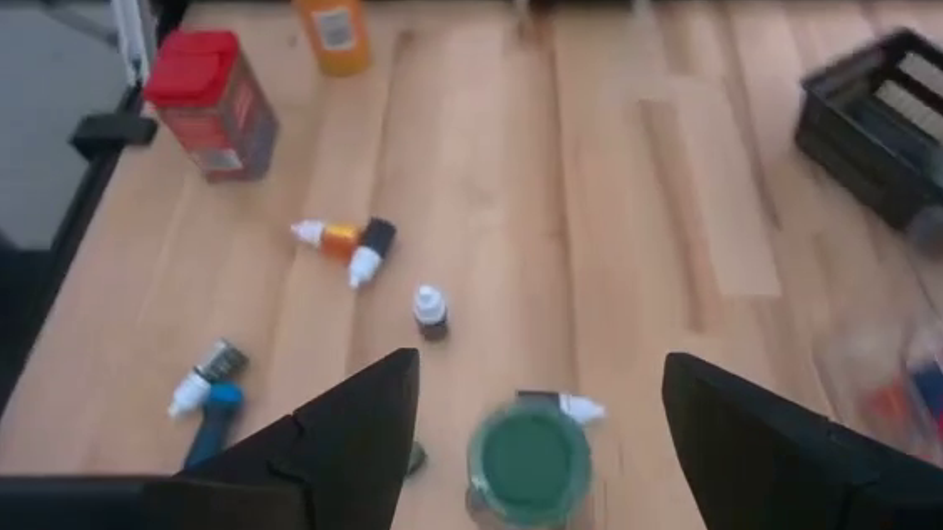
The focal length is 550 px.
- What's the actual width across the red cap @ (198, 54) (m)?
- Close to 0.048 m.
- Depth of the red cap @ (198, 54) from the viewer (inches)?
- 13.4 in or so.
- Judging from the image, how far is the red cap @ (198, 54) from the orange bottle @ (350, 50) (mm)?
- Close to 120 mm.
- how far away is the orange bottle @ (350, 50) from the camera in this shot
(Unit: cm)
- Its depth is about 42.9 cm.
